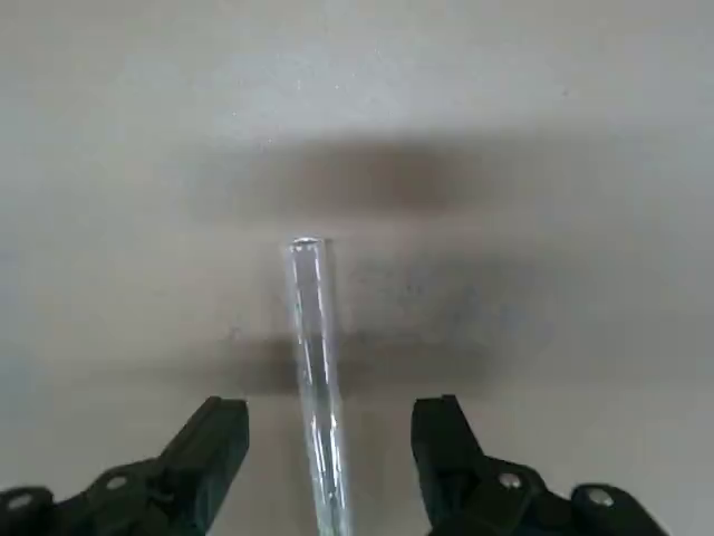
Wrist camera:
From the viewpoint of this photo, the spot at pixel column 388, row 402 is 205 millimetres away.
The estimated depth of the spot at pixel column 300, row 182 from the camera is 178 millimetres.
The depth at the spot at pixel column 561, row 273 is 185 millimetres.
The spot at pixel column 165, row 314 is at a depth of 197 millimetres.
The distance separating the spot at pixel column 384, row 353 and the spot at pixel column 387, row 434 is roughly 44 millimetres.
The estimated depth of the spot at pixel column 387, row 434 from the camera is 210 millimetres.
